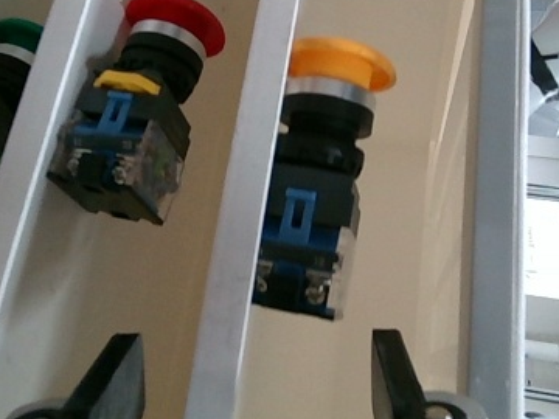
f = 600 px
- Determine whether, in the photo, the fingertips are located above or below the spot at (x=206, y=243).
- Below
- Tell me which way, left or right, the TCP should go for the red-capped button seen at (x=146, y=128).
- Left
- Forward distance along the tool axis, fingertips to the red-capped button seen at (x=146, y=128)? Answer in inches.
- 1.3 inches
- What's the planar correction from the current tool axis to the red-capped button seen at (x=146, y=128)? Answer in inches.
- Left by 1.5 inches, up by 2.4 inches
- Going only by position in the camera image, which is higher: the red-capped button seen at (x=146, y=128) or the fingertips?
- The red-capped button seen at (x=146, y=128)
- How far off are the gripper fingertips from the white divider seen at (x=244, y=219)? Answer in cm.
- 4.1 centimetres
